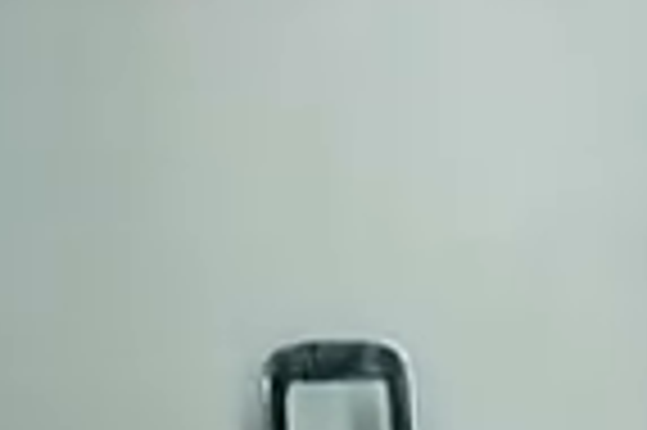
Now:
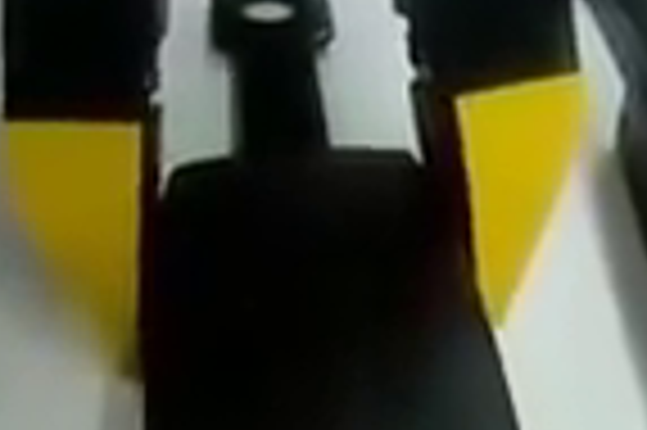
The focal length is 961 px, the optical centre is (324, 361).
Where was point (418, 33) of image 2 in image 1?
out of view
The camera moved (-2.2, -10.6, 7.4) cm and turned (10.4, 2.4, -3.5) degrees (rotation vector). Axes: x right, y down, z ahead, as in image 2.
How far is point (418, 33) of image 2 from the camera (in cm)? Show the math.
Match in image 1: out of view, so can't triangulate
Depth ≈ 14.0 cm
